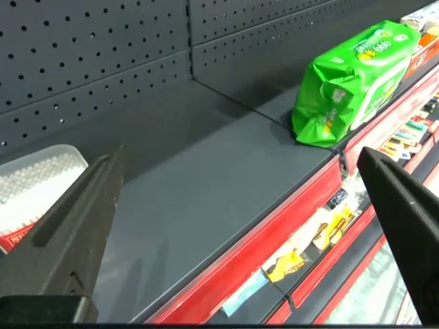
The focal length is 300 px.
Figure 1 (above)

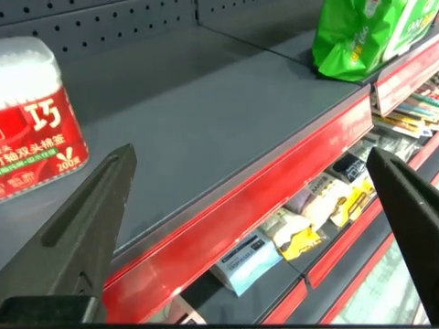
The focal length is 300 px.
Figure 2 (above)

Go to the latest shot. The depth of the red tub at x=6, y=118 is 19.0 centimetres.
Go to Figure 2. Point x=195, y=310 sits 52.2 centimetres from the camera.
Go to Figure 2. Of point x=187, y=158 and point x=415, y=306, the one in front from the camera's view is point x=187, y=158.
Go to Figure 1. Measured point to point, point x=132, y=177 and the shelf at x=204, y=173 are 8.8 centimetres apart.
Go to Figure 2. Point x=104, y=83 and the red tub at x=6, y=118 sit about 17.8 centimetres from each other.
